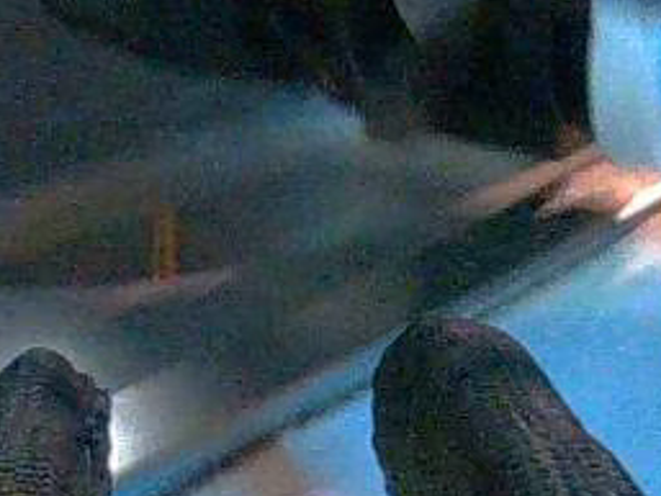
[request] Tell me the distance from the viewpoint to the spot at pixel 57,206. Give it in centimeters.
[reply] roughly 56.2 cm
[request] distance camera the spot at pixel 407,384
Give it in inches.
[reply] roughly 3.8 in
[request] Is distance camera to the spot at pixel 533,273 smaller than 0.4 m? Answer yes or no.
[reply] yes
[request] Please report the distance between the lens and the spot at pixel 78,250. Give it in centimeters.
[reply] roughly 55.6 cm
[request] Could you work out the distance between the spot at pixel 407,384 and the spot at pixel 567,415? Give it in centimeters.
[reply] roughly 1.6 cm
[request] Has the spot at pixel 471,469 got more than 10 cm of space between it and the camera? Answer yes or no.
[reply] no
